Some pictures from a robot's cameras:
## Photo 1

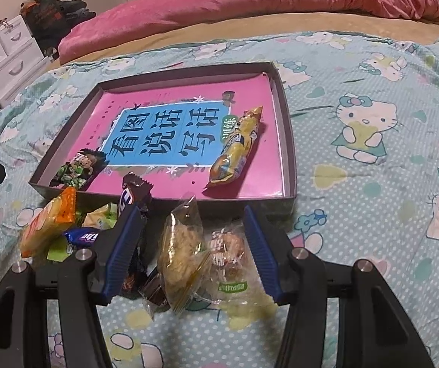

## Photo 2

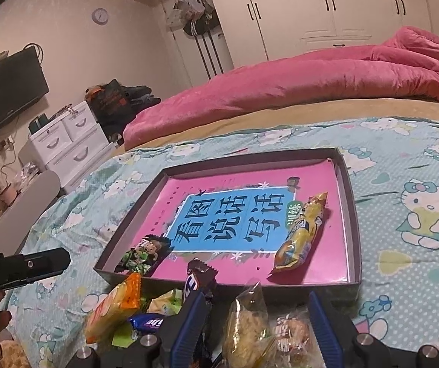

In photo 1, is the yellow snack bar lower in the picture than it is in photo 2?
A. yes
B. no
B
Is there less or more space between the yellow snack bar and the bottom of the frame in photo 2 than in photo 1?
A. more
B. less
B
